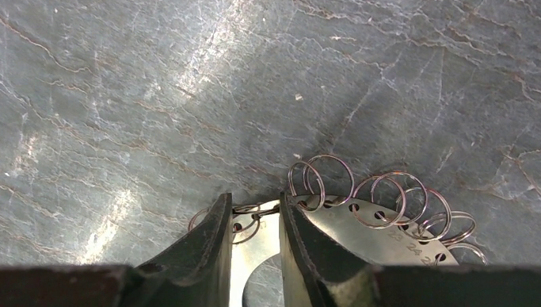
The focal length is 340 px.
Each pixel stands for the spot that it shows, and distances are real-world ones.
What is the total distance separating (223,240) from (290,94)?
7.3cm

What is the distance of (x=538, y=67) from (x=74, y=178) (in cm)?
21.6

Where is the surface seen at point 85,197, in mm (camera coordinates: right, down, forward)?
(-102, 24, 185)

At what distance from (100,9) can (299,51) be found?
3.53 inches

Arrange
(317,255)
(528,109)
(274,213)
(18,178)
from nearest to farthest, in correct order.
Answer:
1. (317,255)
2. (528,109)
3. (274,213)
4. (18,178)

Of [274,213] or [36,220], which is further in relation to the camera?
[36,220]

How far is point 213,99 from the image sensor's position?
152mm

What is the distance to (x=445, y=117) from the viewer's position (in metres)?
0.14

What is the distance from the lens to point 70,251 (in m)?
0.20

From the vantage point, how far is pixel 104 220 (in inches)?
7.38

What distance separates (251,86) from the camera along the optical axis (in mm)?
147

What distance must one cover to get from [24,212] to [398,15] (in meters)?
0.22

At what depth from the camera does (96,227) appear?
190 millimetres

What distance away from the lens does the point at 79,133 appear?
0.17m

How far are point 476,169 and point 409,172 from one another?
2.6 cm

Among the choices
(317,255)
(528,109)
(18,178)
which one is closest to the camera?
(317,255)

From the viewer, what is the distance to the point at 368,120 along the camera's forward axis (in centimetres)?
14.3

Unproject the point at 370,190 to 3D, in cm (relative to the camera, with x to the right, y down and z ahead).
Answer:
(4.4, 1.7, 15.2)

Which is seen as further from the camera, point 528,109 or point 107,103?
point 107,103

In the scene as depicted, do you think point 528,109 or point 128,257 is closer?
point 528,109

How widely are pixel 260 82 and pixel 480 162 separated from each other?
0.314 ft

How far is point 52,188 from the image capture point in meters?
0.19

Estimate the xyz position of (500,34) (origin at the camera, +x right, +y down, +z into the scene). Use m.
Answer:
(0.082, -0.042, 0.124)
